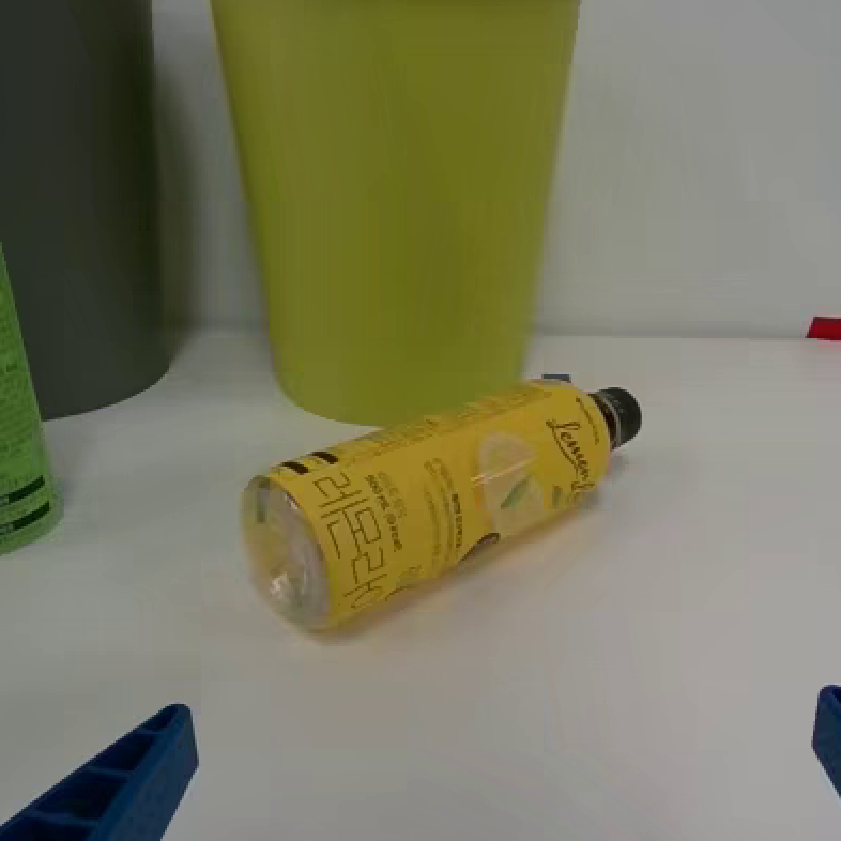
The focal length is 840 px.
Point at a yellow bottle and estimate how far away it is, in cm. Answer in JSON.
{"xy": [431, 501], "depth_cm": 31.8}
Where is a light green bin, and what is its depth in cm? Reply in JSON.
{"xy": [396, 187], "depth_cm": 41.4}
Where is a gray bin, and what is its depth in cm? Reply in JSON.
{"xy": [73, 178], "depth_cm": 42.6}
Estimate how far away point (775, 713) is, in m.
0.298
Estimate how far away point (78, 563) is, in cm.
35.4
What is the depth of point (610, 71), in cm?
56.0
